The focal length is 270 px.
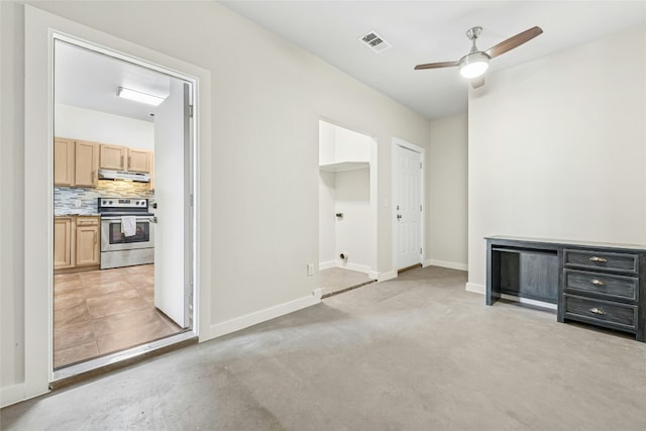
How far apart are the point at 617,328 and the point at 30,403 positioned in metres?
4.31

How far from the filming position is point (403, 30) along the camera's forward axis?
2.66m

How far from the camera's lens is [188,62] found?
214 centimetres

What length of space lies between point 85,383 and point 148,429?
2.41ft

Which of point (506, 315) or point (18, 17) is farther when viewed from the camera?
point (506, 315)

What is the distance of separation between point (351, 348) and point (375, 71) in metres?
3.27

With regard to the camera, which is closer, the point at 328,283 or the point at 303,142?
the point at 303,142

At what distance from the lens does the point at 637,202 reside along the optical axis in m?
2.61

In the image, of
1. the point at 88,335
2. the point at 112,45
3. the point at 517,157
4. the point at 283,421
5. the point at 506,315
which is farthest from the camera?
the point at 517,157

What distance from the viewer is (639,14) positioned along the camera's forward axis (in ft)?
7.96

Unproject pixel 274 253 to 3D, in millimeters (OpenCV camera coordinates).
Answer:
(-504, 395, 2734)

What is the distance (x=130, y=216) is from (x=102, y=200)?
1.72ft

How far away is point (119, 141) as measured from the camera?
5.19m

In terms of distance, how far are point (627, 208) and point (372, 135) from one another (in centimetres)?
289

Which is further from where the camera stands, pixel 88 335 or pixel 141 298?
pixel 141 298

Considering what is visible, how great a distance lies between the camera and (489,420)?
1.37 metres

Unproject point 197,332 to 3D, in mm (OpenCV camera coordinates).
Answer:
(-1037, 966, 2193)

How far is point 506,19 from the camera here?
8.09ft

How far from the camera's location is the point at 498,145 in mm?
3459

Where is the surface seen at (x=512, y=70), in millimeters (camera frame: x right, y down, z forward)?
(2370, -1820, 3328)

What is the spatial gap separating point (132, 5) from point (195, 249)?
1.81 metres

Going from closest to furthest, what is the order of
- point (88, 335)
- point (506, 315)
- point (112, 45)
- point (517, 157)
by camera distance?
point (112, 45)
point (88, 335)
point (506, 315)
point (517, 157)

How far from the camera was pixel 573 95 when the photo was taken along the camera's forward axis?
2947 millimetres
